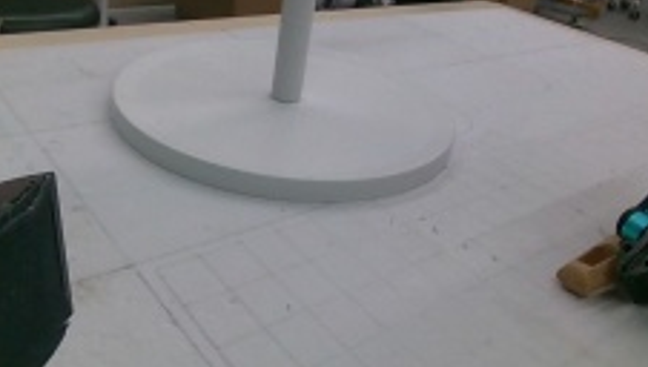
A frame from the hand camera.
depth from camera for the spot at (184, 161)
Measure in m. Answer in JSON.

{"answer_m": 0.306}

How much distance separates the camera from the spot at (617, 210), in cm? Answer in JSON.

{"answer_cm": 34.7}

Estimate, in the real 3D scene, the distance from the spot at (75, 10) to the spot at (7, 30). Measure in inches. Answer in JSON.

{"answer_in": 5.6}

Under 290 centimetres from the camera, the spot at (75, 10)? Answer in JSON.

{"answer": true}

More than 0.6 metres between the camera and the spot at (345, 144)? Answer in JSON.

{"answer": false}

